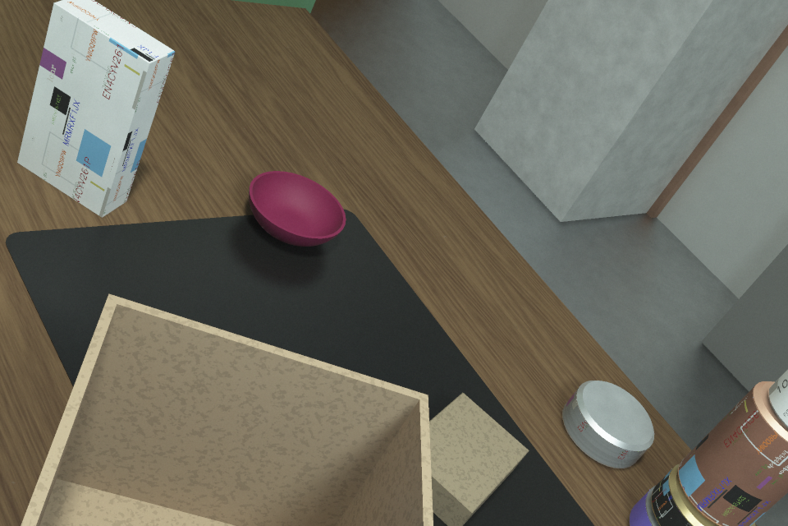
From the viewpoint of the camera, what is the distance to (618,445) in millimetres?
844

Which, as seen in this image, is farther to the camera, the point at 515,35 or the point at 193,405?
the point at 515,35

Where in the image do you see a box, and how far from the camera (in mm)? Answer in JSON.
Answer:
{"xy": [93, 103], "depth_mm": 771}

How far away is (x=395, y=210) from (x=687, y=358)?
179.9 cm

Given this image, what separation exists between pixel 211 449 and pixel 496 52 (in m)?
3.292

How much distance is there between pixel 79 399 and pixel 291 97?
72.8cm

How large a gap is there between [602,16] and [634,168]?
19.38 inches

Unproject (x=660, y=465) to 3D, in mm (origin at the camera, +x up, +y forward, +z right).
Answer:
(-198, 901, 261)

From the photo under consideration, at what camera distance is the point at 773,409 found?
70.5cm

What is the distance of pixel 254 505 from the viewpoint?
0.629 m

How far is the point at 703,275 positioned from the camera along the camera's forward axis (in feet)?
9.954

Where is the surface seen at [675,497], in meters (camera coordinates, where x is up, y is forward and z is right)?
(-0.195, 0.766, 0.234)

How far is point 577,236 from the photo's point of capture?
286.8 cm

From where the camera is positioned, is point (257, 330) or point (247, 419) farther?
point (257, 330)

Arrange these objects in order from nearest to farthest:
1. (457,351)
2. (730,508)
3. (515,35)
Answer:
(730,508)
(457,351)
(515,35)

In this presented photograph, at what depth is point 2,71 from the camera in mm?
924

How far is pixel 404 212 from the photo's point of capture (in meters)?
1.047

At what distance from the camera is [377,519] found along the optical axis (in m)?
0.565
